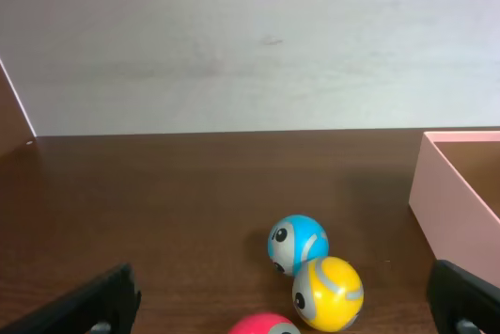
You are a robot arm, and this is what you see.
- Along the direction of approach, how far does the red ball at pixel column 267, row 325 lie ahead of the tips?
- About 66 mm along the axis.
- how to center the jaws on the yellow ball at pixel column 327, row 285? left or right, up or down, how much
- 32 mm to the right and 108 mm down.
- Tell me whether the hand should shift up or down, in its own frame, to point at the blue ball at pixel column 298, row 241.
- It's down in the gripper's frame.
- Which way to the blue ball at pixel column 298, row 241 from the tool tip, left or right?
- Going by the photo, right.
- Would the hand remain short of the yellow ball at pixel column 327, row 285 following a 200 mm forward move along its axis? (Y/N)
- N.
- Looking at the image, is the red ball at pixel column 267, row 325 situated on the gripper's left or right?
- Left, no doubt.
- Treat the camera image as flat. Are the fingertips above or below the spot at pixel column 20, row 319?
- The fingertips appear above the spot at pixel column 20, row 319 in the camera image.
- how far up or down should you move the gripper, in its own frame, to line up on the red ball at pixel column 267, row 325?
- Shift 110 mm down.
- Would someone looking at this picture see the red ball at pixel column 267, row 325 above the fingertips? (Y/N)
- N.
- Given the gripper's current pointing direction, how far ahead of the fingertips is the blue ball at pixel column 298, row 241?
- About 149 mm.
